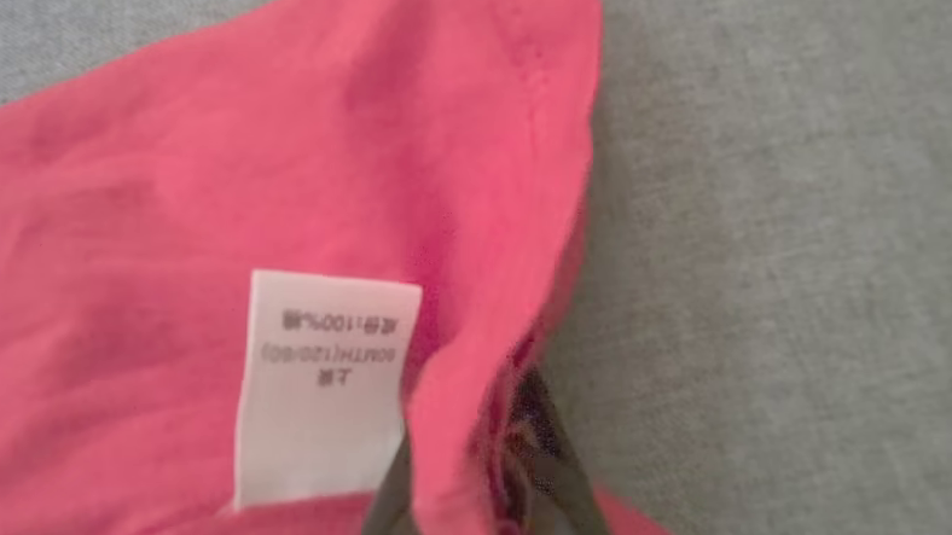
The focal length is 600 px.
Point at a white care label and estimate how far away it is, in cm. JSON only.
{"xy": [329, 326], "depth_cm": 8.6}
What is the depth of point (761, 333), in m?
0.102
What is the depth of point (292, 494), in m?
0.087
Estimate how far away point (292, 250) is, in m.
0.100
